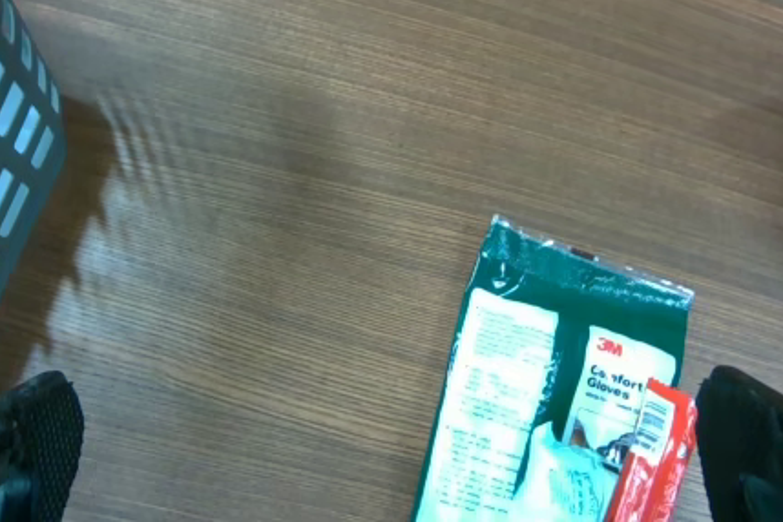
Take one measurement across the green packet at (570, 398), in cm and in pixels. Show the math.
Physical size ≈ 11.2 cm
Edges: (449, 367), (638, 416)
Apparent size = √((638 − 449)² + (416 − 367)²) = 195 px
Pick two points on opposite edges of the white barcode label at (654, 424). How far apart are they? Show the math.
Physical size ≈ 3.3 cm
Edges: (646, 456), (661, 398)
Apparent size = √((661 − 646)² + (456 − 398)²) = 60 px
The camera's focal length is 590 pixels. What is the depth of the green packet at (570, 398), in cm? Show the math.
Distance from the camera = focal length × physical size / apparent size = 590 × 11.2 / 195 = 33.9 cm
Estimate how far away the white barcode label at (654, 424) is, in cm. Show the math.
Distance from the camera = focal length × physical size / apparent size = 590 × 3.3 / 60 = 32.5 cm
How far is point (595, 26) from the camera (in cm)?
42.2
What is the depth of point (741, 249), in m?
0.388
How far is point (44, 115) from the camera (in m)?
0.292
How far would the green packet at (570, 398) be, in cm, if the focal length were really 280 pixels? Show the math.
Distance from the camera = focal length × physical size / apparent size = 280 × 11.2 / 195 = 16.1 cm
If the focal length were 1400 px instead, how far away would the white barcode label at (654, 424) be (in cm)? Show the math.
Distance from the camera = focal length × physical size / apparent size = 1400 × 3.3 / 60 = 77.0 cm
